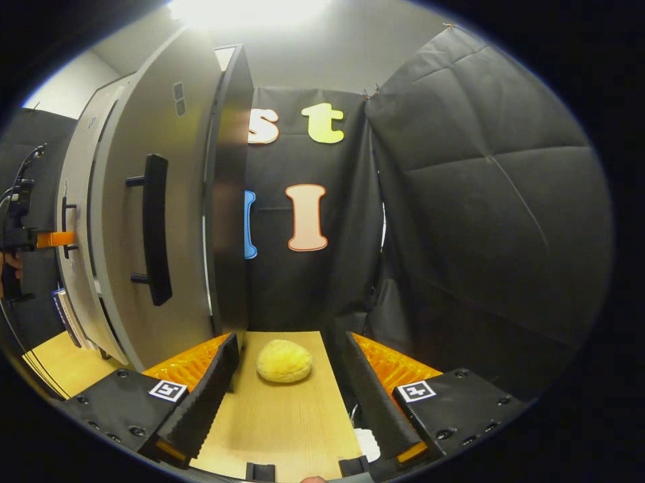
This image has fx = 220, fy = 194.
Question: How much distance lies between the surface at (x=334, y=174) and the surface at (x=371, y=204), point to point?
Options: 0.119 m | 0.430 m | 0.226 m
Answer: 0.226 m

Question: What is the depth value of the surface at (x=212, y=116)?
Options: 0.322 m | 0.157 m
Answer: 0.322 m

Question: how much farther is the surface at (x=334, y=174) compared to the surface at (x=445, y=278)
Options: 0.374 m | 0.194 m | 0.101 m | 0.720 m
Answer: 0.374 m

Question: closer one? the surface at (x=352, y=236) / the surface at (x=148, y=328)
Options: the surface at (x=352, y=236) | the surface at (x=148, y=328)
Answer: the surface at (x=148, y=328)

Question: Of the surface at (x=431, y=295) and the surface at (x=371, y=204), which one is farther from the camera?
Options: the surface at (x=371, y=204) | the surface at (x=431, y=295)
Answer: the surface at (x=371, y=204)

Question: How far does the surface at (x=212, y=116) sit from the surface at (x=431, y=295)?
Options: 1.705 m | 0.794 m | 7.864 m | 3.661 m
Answer: 0.794 m

